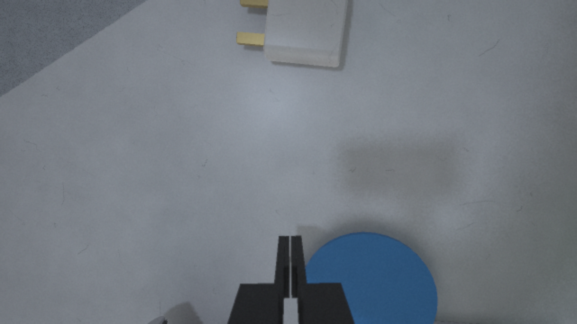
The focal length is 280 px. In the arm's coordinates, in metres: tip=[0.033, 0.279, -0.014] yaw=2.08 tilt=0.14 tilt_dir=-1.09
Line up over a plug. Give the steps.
Plug: pixel (299, 31)
Going straight down, the gripper lands at: (296, 228)
Gap right in the picture ≈ 0.005 m
Gap up in the picture ≈ 0.120 m
Picture right, in the arm's axes = (cos(yaw), sin(yaw)) = (cos(2.08), sin(2.08)) = (-0.487, 0.873)
Picture up, in the arm's axes = (-sin(yaw), cos(yaw)) = (-0.873, -0.487)
Move = gap right × picture right + gap up × picture up = 0.005 × (-0.487, 0.873) + 0.120 × (-0.873, -0.487) = (-0.107, -0.054) m
Goal = tip + move = (0.033, 0.279) + (-0.107, -0.054) = (-0.074, 0.225) m
Length of the move = √((-0.107)² + (-0.054)²) = 0.120 m
Lined up already (within 0.02 m)? 0.120 ≥ 0.02, so no
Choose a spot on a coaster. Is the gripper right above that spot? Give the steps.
Coaster: pixel (377, 278)
Going straight down, the gripper lands at: (296, 228)
Gap right in the picture ≈ 0.052 m
Gap up in the picture ≈ -0.029 m
Picture right, in the arm's axes = (cos(yaw), sin(yaw)) = (cos(2.08), sin(2.08)) = (-0.487, 0.873)
Picture up, in the arm's axes = (-sin(yaw), cos(yaw)) = (-0.873, -0.487)
Move = gap right × picture right + gap up × picture up = 0.052 × (-0.487, 0.873) + (-0.029) × (-0.873, -0.487) = (0.000, 0.060) m
Goal = tip + move = (0.033, 0.279) + (0.000, 0.060) = (0.033, 0.339) m
Length of the move = √(0.000² + 0.060²) = 0.060 m
Lined up (within 0.02 m)? 0.060 ≥ 0.02, so no
